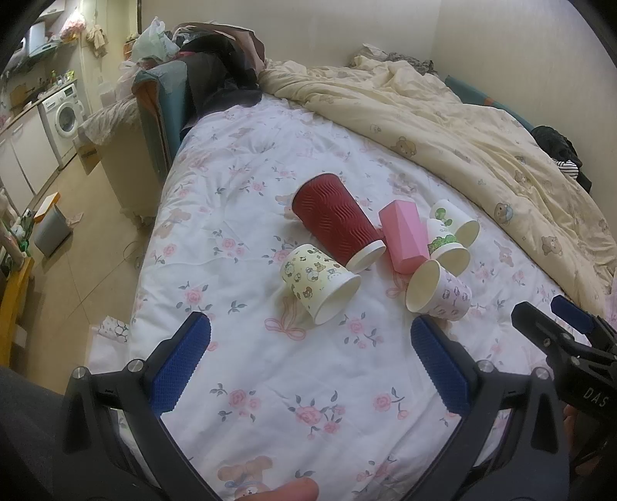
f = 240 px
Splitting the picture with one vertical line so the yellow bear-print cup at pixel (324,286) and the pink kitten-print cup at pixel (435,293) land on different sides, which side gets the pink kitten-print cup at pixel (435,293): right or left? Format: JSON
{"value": "right"}

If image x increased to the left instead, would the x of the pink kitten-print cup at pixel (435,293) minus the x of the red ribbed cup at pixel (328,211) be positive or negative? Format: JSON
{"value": "negative"}

